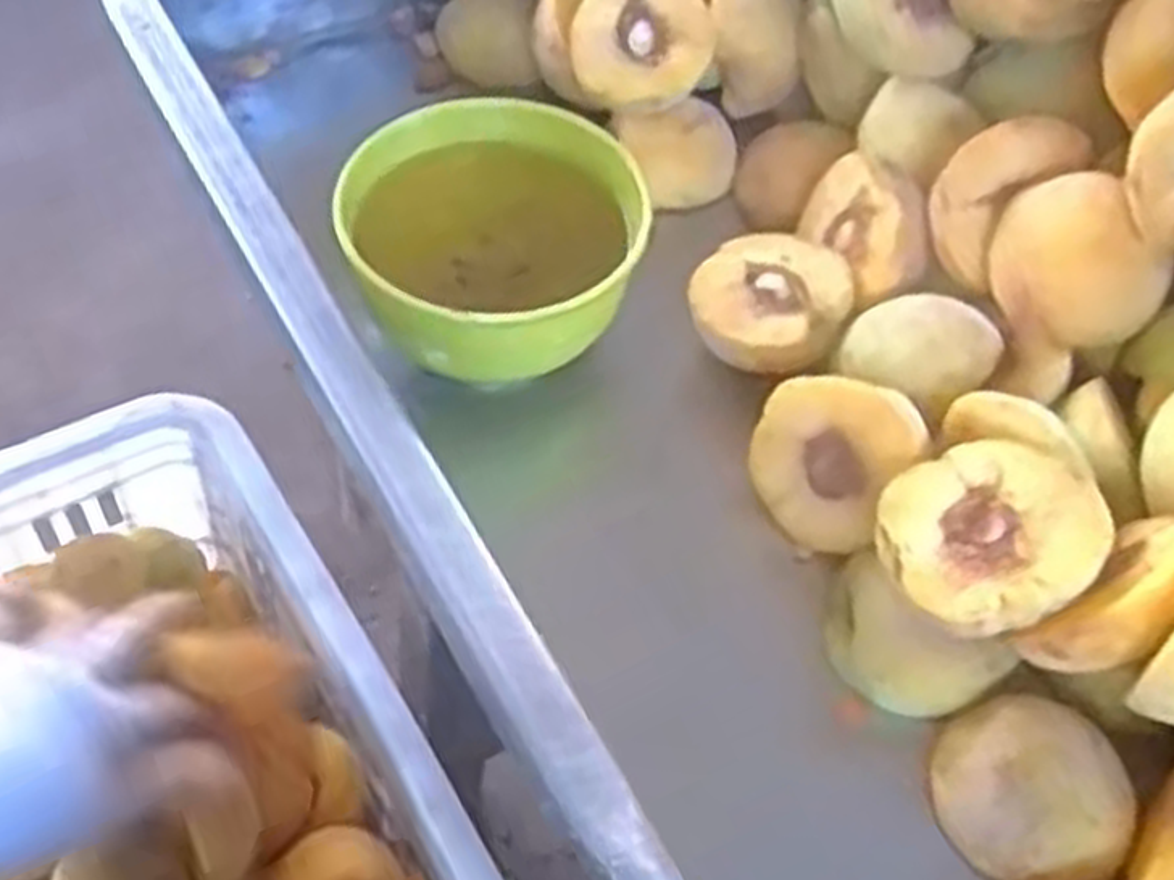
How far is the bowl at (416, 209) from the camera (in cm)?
45.2
